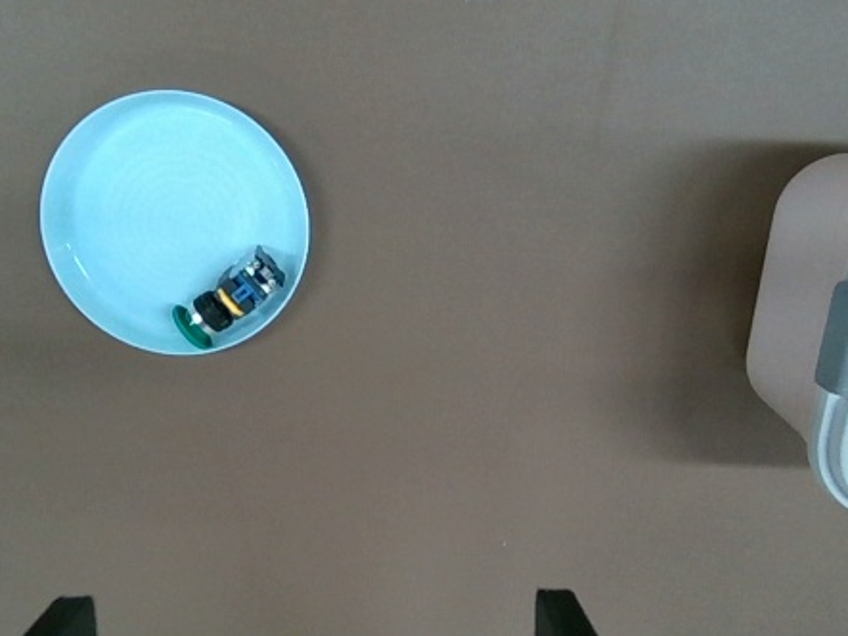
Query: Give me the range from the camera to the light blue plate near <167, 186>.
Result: 52.5 centimeters.
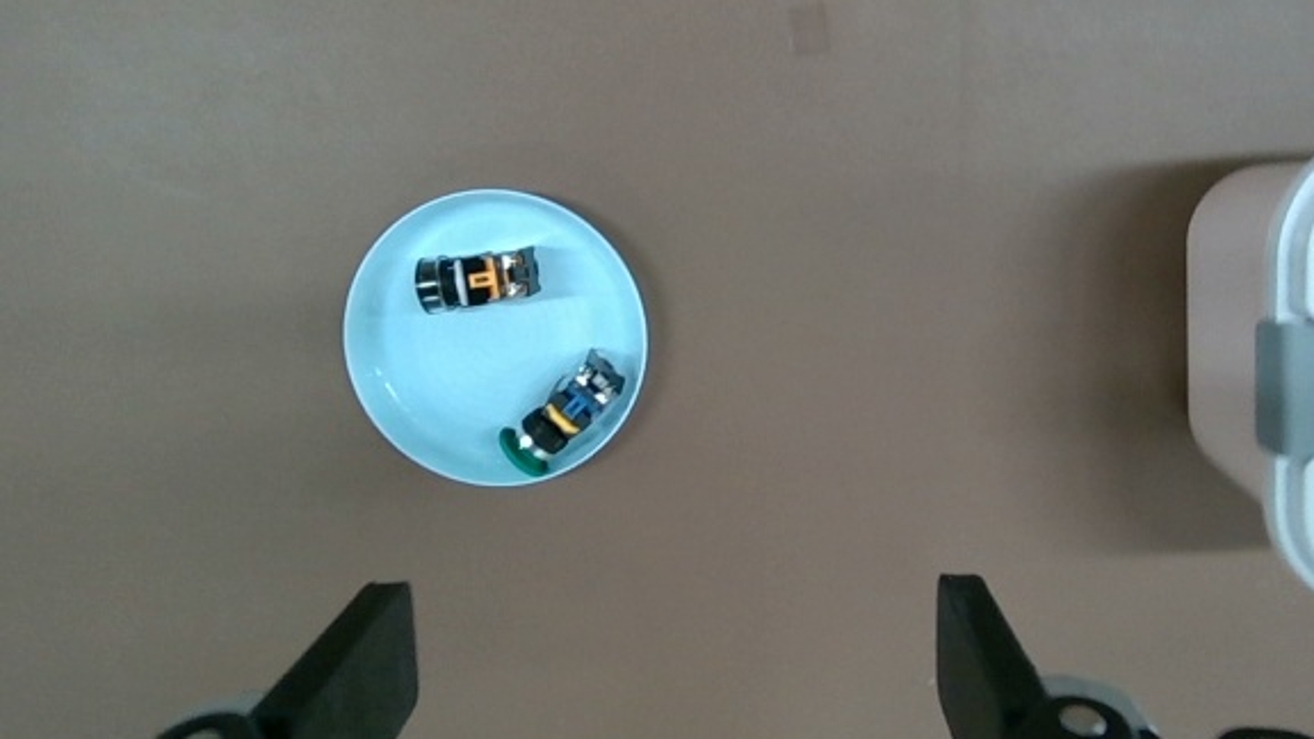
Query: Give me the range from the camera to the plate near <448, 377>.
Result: 56.2 centimeters.
